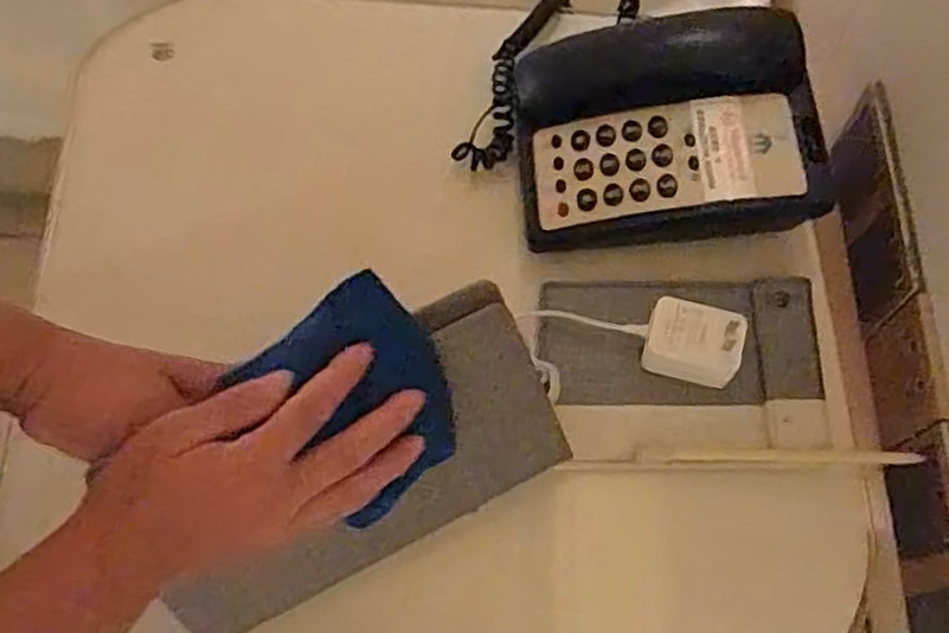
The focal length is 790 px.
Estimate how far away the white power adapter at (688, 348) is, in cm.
50.5
